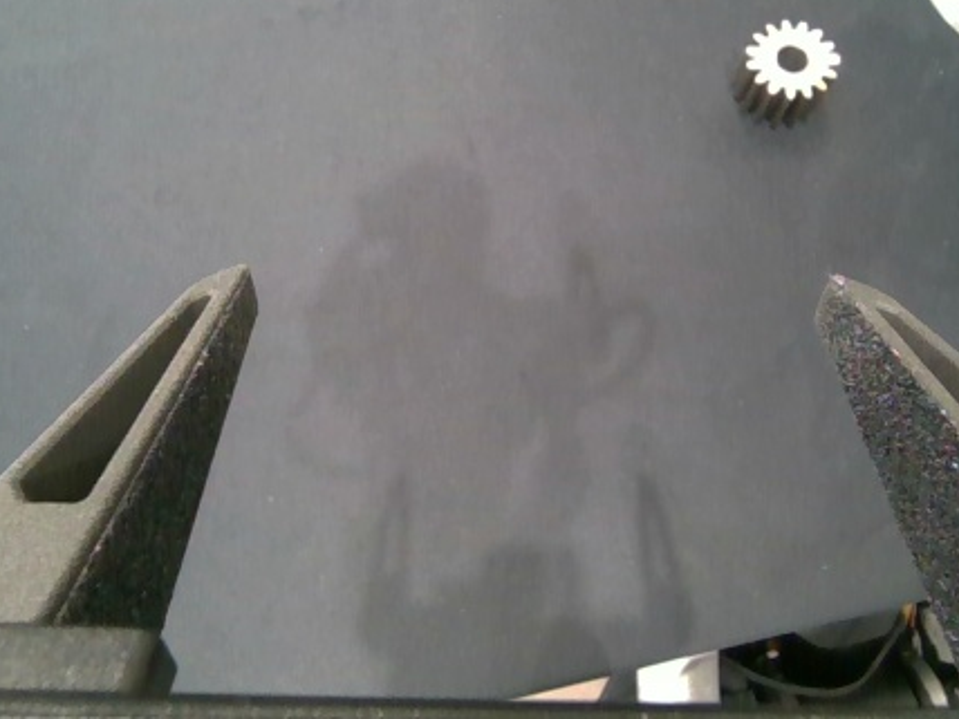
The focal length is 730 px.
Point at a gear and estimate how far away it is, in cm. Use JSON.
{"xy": [787, 70], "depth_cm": 34.7}
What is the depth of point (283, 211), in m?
0.357
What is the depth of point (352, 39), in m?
0.381
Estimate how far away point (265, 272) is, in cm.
34.9
